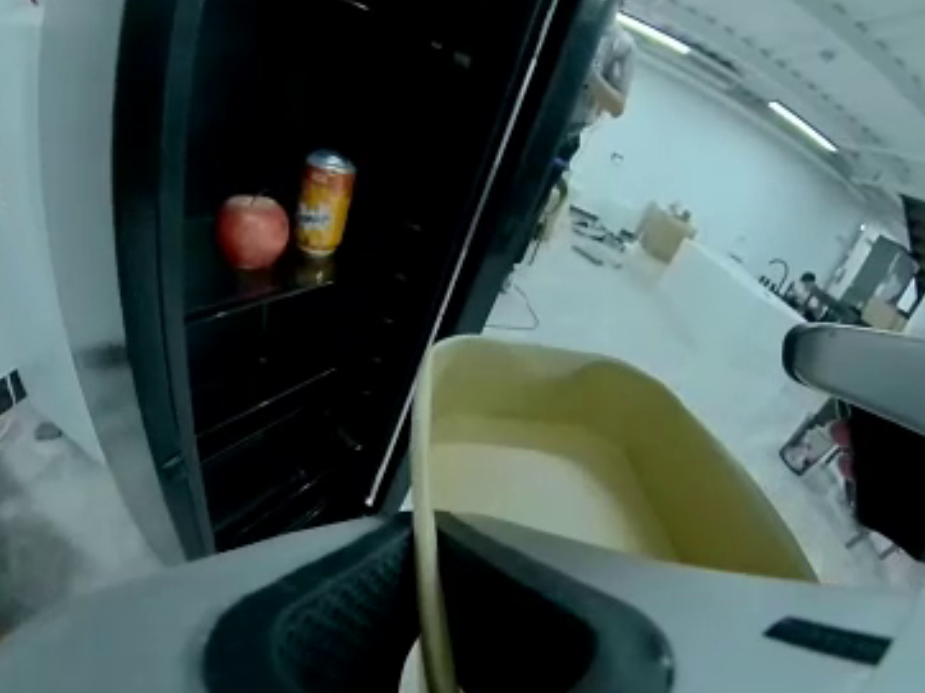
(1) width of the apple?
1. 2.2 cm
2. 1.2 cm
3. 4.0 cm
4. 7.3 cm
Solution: 4. 7.3 cm
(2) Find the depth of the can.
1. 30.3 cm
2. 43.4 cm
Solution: 2. 43.4 cm
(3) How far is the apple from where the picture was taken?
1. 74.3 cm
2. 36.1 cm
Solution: 2. 36.1 cm
